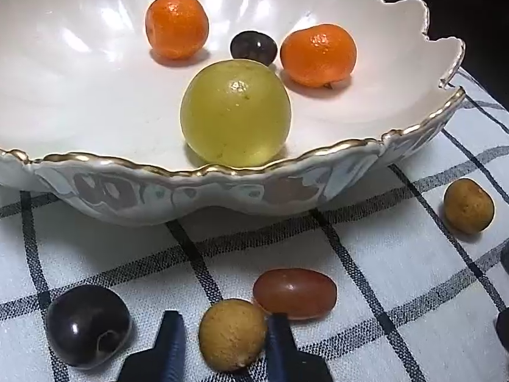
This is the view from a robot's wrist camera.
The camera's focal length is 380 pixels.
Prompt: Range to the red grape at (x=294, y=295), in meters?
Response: 0.123 m

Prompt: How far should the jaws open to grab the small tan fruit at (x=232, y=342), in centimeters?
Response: 2.1 cm

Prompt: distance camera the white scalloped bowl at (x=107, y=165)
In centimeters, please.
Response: 7.9 cm

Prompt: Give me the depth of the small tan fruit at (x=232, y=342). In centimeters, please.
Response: 10.8 cm

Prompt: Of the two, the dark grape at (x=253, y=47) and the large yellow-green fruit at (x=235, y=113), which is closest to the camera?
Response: the large yellow-green fruit

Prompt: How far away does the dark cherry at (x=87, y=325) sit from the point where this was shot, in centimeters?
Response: 10.5 cm

